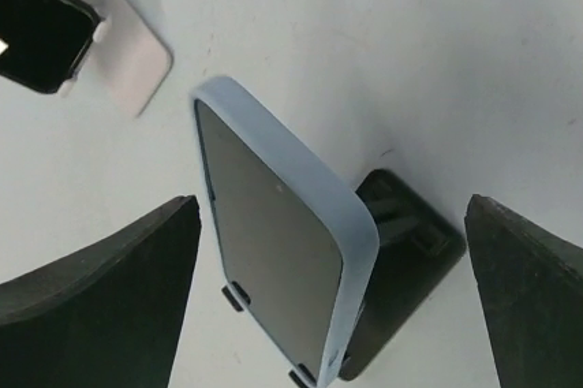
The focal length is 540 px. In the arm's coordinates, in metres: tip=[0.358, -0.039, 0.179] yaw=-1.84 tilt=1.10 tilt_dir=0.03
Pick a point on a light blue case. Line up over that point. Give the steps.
Light blue case: at (301, 170)
Where the gripper would land: (332, 207)
Offset right in the image ≈ 0.000 m
Offset up in the image ≈ 0.008 m
Image right, in the arm's axes = (cos(yaw), sin(yaw)) = (cos(-1.84), sin(-1.84)) = (-0.266, -0.964)
Image up, in the arm's axes = (-sin(yaw), cos(yaw)) = (0.964, -0.266)
Move = offset right × image right + offset up × image up = 0.000 × (-0.266, -0.964) + 0.008 × (0.964, -0.266) = (0.008, -0.002) m
New position = tip + move = (0.358, -0.039) + (0.008, -0.002) = (0.366, -0.041) m
Distance to move = √(0.008² + (-0.002)²) = 0.008 m
Lined up before the move (within 0.02 m)? 0.008 < 0.02, so yes
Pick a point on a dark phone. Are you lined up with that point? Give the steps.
Dark phone: at (47, 26)
Where the gripper would land: (332, 207)
Offset right in the image ≈ -0.262 m
Offset up in the image ≈ 0.125 m
Image right, in the arm's axes = (cos(yaw), sin(yaw)) = (cos(-1.84), sin(-1.84)) = (-0.266, -0.964)
Image up, in the arm's axes = (-sin(yaw), cos(yaw)) = (0.964, -0.266)
Move = offset right × image right + offset up × image up = -0.262 × (-0.266, -0.964) + 0.125 × (0.964, -0.266) = (0.190, 0.219) m
New position = tip + move = (0.358, -0.039) + (0.190, 0.219) = (0.548, 0.180) m
Distance to move = √(0.190² + 0.219²) = 0.290 m
Lined up (within 0.02 m)? 0.290 ≥ 0.02, so no
